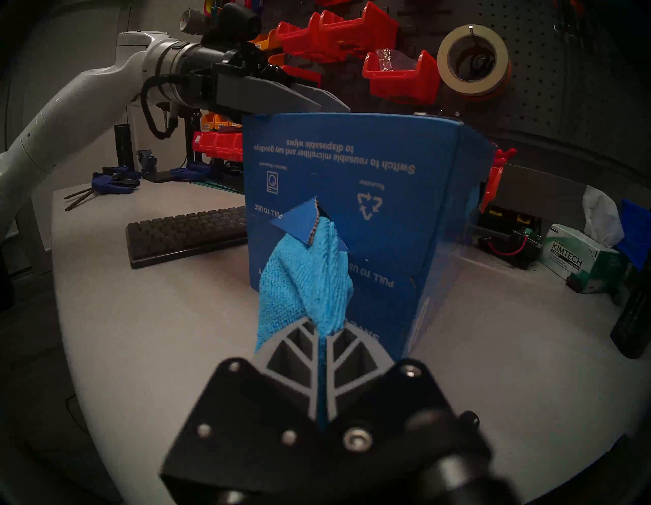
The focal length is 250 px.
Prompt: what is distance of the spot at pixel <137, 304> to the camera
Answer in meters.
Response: 0.238 m

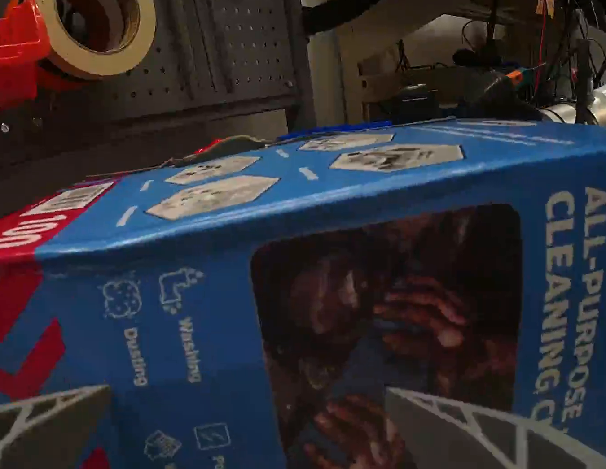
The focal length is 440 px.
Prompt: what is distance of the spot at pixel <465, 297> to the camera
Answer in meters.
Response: 0.126 m

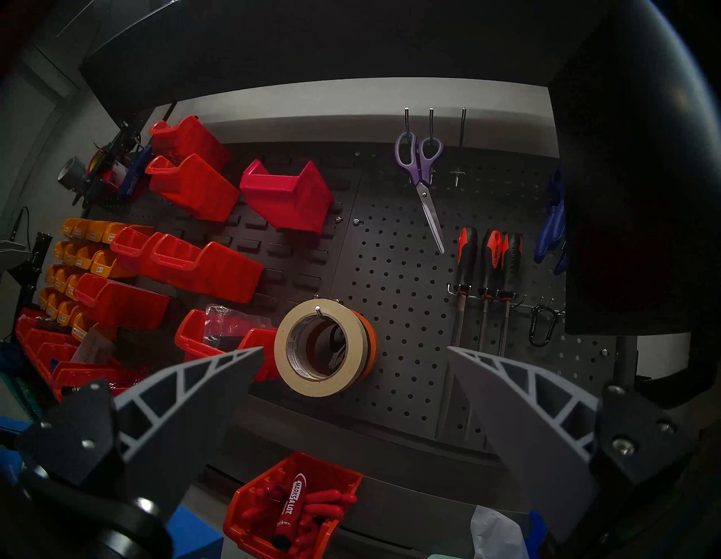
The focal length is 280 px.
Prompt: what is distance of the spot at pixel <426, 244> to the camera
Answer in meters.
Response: 0.455 m

